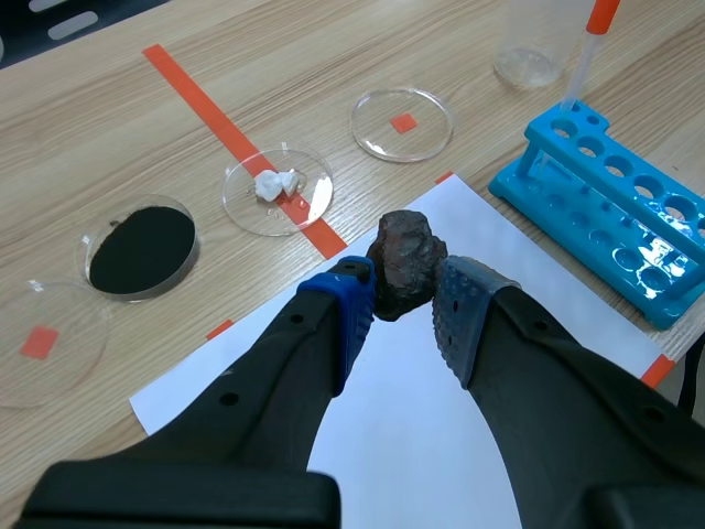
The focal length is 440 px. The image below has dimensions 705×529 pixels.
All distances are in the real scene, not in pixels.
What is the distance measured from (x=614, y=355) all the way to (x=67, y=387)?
358 millimetres

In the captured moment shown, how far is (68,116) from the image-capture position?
39.1 centimetres

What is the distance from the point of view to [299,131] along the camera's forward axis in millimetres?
384

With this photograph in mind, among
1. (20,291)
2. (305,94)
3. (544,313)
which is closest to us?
(544,313)

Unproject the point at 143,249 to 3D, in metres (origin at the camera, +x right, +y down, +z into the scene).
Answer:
(-0.158, -0.017, 0.321)

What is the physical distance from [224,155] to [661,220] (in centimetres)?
32.4

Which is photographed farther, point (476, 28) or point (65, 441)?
point (476, 28)

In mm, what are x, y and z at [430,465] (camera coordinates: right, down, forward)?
(44, 114, 255)

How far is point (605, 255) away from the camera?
303mm

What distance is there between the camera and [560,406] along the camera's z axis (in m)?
0.086

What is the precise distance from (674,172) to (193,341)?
1.348 feet

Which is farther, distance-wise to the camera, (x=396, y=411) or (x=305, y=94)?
(x=305, y=94)

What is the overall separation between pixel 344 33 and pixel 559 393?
18.21 inches

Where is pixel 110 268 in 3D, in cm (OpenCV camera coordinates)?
(-17.9, -0.3, 31.3)

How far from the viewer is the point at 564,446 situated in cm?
8.5

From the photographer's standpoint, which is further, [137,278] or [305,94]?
[305,94]

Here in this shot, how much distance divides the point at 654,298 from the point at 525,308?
0.789 ft

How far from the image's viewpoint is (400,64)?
430mm

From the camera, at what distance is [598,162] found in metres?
0.274

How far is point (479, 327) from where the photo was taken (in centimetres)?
11.7

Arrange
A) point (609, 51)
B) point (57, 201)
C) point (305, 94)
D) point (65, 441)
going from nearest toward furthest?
point (65, 441), point (57, 201), point (305, 94), point (609, 51)

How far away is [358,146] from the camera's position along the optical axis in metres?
0.377

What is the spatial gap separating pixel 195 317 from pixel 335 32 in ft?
1.105
